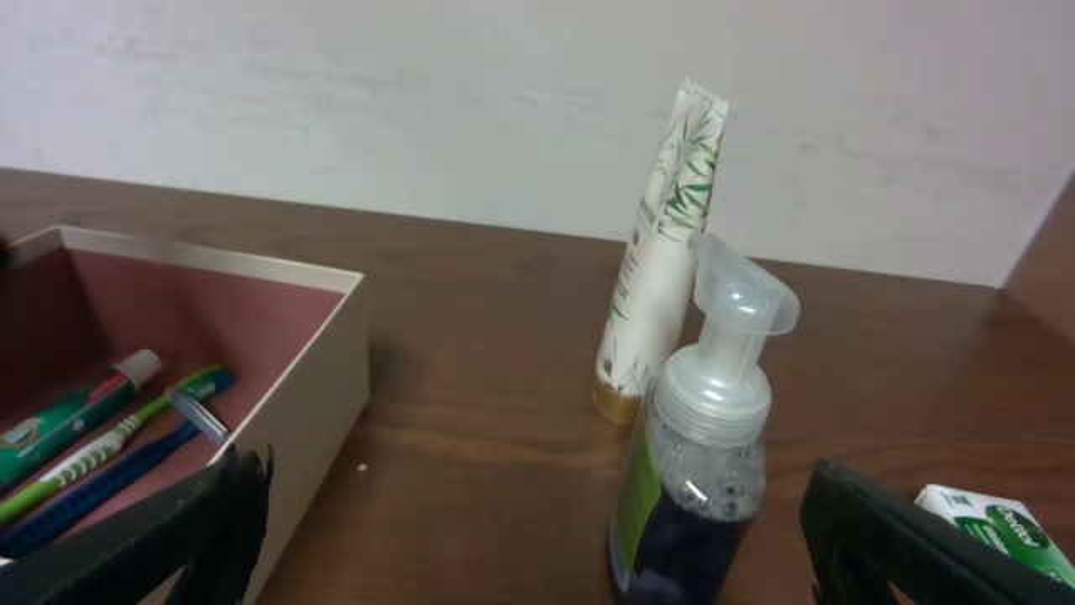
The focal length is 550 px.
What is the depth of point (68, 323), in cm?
33.1
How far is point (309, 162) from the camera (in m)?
0.58
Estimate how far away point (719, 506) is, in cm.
18.8
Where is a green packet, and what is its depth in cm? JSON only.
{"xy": [995, 518], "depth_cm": 28.4}
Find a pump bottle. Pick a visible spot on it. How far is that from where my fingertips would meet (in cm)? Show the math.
Where the fingertips would meet: at (531, 500), depth ≈ 9.5 cm
Pump bottle: at (692, 488), depth ≈ 19.1 cm
Ahead = object depth - fingertip depth = 19.1 - 9.5 = 9.6 cm
Right of the fingertips ≈ 5.7 cm
Down from the fingertips ≈ 3.1 cm
Total distance = √(ahead² + right² + down²) = √(9.6² + 5.7² + 3.1²) = 11.6 cm
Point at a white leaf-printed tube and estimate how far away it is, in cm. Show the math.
Pixel: (650, 294)
Edge pixels: (616, 422), (706, 91)
Size in the image = √((706 - 616)² + (422 - 91)²) = 343 px
Actual size ≈ 20.4 cm
Depth = focal length × actual size / size in the image = 550 × 20.4 / 343 = 32.7 cm
